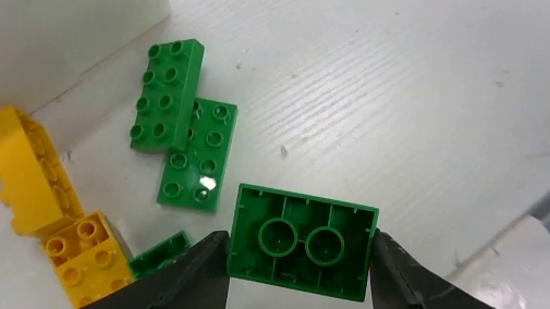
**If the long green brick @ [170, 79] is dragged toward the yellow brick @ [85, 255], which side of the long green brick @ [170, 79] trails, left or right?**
Right

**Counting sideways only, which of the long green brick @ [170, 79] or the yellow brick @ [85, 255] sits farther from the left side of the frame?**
The long green brick

